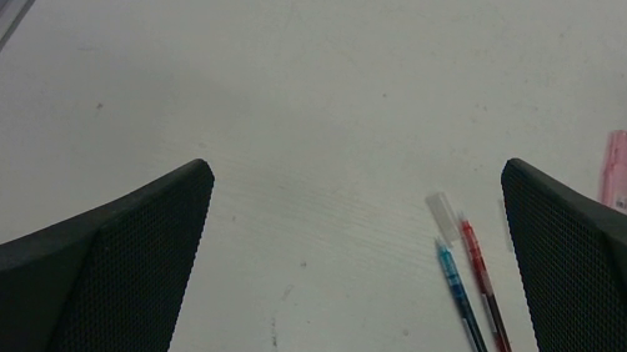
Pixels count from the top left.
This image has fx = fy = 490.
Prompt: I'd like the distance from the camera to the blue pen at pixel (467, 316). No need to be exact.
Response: 37 centimeters.

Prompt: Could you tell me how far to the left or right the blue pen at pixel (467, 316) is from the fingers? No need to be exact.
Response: 8 centimeters right.

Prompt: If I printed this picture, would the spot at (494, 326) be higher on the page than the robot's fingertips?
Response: No.

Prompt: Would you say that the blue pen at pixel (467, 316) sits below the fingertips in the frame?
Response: Yes.

